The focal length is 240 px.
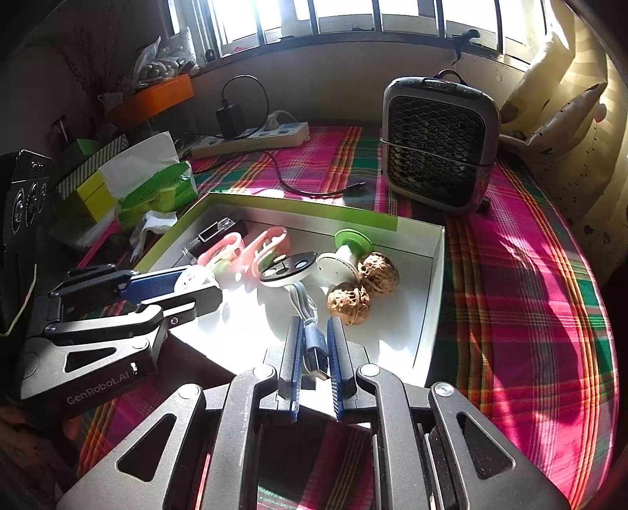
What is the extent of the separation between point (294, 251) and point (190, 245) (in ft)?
0.33

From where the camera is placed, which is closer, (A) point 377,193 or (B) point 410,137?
(B) point 410,137

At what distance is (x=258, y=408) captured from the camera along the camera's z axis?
0.07 m

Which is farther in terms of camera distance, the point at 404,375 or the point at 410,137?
the point at 410,137

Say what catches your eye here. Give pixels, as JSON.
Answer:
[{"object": "small grey USB cable", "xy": [314, 345]}]

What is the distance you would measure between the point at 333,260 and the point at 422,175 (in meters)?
0.14

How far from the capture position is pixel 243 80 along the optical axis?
0.46 meters

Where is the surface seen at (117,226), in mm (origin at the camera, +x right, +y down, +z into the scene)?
(-347, -65, 325)

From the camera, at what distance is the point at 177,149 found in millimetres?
531

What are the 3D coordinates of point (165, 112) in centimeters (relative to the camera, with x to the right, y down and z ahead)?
(-38.3, -39.7, 45.6)

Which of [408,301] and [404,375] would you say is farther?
[408,301]

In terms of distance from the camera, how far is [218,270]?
0.20m

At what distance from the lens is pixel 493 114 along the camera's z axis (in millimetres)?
129

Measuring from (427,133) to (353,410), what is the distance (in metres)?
0.22

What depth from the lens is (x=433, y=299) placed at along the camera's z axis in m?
0.14

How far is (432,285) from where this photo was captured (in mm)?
162

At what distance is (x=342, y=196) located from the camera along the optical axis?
26.3 centimetres

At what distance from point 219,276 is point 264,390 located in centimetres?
14.7
